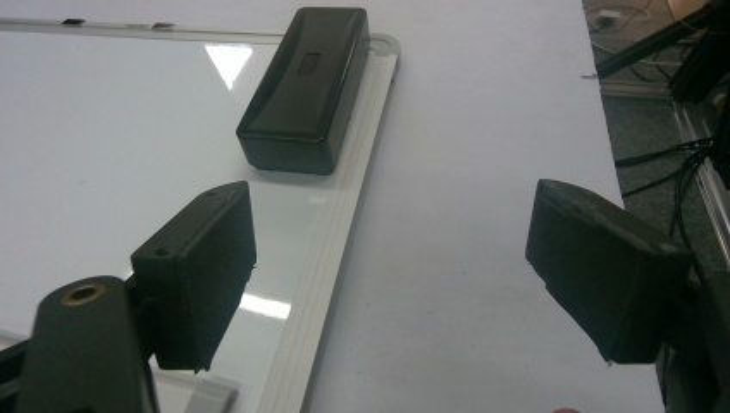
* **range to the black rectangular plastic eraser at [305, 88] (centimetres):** 21
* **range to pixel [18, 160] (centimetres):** 24
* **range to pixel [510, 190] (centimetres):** 21
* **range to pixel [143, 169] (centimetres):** 23
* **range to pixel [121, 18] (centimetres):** 35
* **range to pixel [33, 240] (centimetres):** 21
